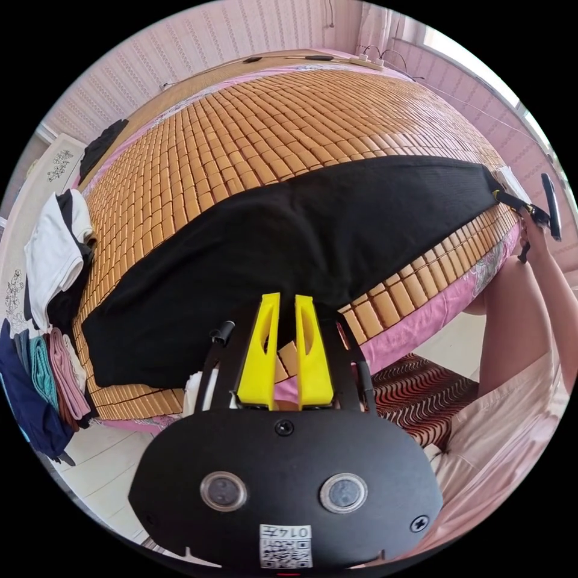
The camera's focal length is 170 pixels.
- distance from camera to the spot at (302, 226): 0.19 m.
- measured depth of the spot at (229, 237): 0.20 m.
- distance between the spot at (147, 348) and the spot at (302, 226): 0.28 m.
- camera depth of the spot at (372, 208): 0.19 m.
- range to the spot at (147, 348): 0.19 m.
